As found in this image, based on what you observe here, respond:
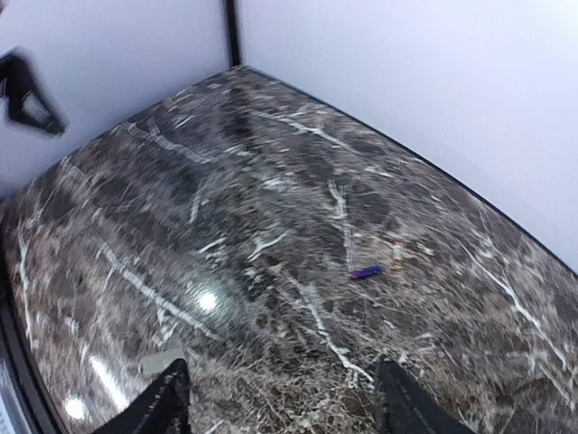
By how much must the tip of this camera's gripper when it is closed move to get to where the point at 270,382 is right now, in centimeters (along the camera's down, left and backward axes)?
(13.4, 1.2, -22.2)

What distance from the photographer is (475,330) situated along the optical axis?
33.9 cm

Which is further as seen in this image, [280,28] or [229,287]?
[280,28]

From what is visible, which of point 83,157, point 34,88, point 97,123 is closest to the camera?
point 34,88

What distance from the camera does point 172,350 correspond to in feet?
1.096

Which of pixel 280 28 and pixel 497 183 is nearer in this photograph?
pixel 497 183

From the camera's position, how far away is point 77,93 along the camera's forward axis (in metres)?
0.540

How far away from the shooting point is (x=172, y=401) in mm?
76

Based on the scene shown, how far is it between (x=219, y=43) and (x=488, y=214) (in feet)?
2.492

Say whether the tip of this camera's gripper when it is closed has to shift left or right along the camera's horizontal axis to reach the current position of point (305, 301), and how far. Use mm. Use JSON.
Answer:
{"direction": "right", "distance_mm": 31}

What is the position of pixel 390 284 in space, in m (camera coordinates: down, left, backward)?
(0.088, -0.146, -0.387)

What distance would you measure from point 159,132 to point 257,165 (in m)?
0.241

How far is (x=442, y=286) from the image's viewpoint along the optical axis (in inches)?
15.00

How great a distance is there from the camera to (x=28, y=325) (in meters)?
0.338

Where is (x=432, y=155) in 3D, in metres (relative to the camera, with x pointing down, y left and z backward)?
(-0.119, -0.293, -0.542)

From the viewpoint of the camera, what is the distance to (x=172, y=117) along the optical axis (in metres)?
0.621

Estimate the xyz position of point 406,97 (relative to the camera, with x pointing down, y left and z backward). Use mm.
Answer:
(-225, -236, -515)

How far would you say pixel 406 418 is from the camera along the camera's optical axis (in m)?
0.065

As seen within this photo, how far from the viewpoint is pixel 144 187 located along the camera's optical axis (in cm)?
49.8

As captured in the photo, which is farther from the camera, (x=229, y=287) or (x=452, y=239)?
(x=452, y=239)

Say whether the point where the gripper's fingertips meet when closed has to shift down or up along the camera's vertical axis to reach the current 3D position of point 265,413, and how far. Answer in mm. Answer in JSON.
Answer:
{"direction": "down", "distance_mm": 163}

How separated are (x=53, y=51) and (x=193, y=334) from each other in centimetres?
60.5

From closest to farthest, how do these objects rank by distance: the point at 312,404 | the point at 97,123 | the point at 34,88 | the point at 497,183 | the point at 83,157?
the point at 34,88 < the point at 312,404 < the point at 497,183 < the point at 83,157 < the point at 97,123

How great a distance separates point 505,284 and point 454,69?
1.151ft

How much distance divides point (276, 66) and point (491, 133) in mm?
528

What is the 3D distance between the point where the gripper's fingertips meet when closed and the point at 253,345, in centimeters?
26.9

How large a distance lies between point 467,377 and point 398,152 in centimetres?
40.2
